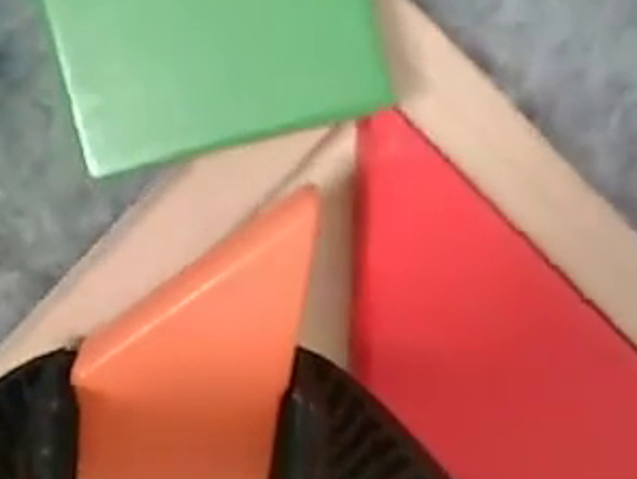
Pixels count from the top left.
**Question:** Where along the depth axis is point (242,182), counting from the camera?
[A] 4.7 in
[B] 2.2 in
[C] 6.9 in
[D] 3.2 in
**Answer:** [A]

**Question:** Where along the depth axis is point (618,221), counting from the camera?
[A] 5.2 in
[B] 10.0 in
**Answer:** [A]

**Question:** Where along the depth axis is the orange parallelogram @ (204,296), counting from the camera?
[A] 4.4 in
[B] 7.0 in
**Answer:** [A]

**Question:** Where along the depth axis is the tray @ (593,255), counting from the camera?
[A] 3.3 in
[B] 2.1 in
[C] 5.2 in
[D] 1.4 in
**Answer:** [C]

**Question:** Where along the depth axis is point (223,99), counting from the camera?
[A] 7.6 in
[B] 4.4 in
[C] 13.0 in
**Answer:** [B]

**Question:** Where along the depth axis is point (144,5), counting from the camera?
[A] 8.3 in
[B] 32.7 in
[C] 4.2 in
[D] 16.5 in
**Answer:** [C]

